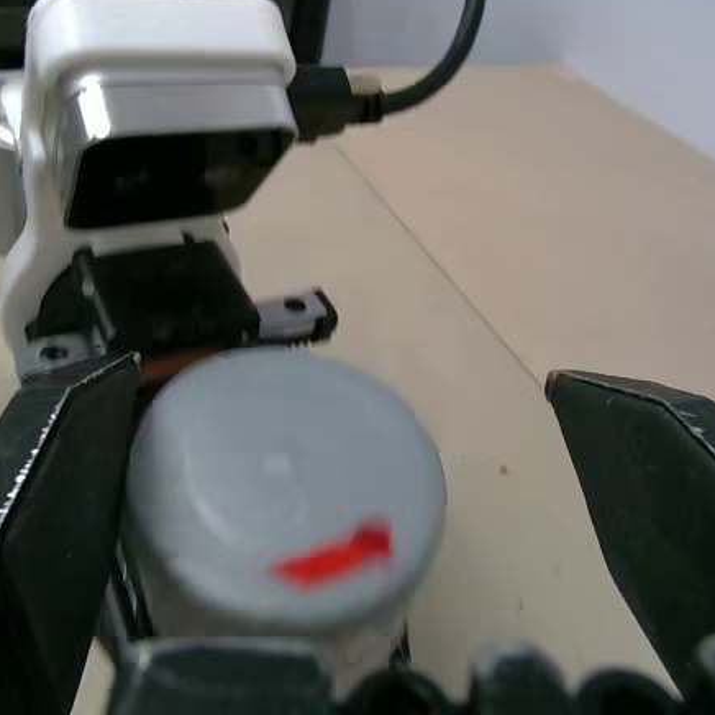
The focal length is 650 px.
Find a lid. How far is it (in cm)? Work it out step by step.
Position in the image: (287, 494)
Edge pixels: (136, 438), (436, 543)
Size in pixels = √((436 − 136)² + (543 − 438)²) = 318 px
Physical size ≈ 4.6 cm
Distance = focal length × physical size / size in pixels = 650 × 4.6 / 318 = 9.4 cm
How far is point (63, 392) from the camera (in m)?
0.074
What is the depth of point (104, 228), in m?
0.140
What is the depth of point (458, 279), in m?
0.431
